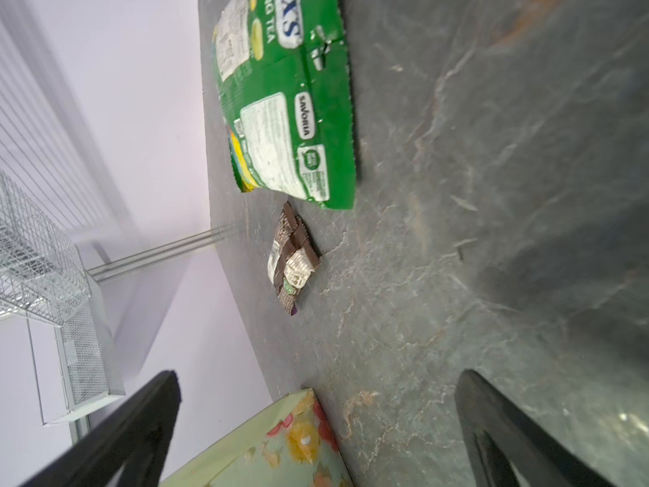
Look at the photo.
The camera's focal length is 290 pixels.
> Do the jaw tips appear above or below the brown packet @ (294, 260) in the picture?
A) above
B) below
B
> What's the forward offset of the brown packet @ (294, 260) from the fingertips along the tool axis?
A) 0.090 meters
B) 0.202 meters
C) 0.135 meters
C
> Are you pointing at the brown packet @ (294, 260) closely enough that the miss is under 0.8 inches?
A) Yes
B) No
B
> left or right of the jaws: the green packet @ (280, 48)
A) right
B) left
B
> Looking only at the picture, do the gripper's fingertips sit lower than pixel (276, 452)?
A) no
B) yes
A
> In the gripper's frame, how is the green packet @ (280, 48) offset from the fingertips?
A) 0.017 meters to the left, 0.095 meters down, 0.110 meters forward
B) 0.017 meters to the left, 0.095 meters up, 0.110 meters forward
B
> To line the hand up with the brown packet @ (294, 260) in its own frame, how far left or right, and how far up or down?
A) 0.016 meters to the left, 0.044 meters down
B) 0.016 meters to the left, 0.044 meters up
A
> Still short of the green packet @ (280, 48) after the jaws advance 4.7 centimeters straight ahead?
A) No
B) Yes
B
